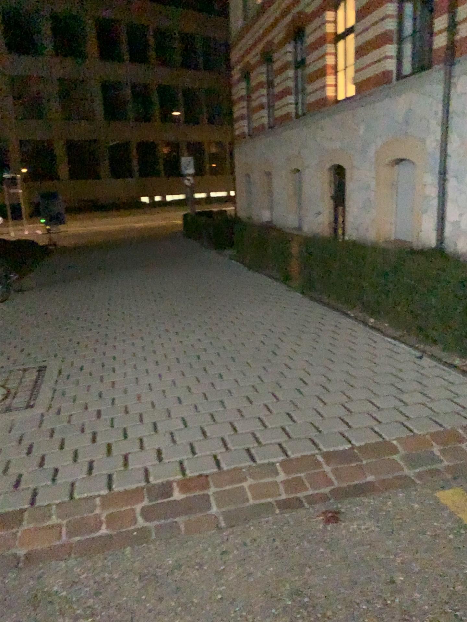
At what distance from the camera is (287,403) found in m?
3.64

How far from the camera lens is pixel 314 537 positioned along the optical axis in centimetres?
230

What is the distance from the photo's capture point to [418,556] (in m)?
2.13

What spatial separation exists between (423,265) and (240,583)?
3.33 m

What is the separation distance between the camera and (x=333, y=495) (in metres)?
2.58

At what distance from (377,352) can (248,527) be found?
2.56 meters

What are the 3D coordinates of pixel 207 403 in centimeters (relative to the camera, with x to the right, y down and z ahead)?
(-19, 72, 375)

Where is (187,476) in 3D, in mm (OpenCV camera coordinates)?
(-247, 943, 2816)

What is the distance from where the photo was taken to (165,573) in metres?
2.14

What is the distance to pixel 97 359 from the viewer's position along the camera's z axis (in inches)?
196

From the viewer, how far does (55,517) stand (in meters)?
2.56

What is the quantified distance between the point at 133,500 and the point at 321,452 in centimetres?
108

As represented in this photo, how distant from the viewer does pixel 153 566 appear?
2191 mm

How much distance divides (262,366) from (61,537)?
7.65 feet

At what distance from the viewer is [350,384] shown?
389 centimetres

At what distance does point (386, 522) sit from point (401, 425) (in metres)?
0.93

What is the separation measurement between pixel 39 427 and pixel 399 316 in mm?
3309

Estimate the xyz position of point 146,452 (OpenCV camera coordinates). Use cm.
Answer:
(-52, 89, 309)
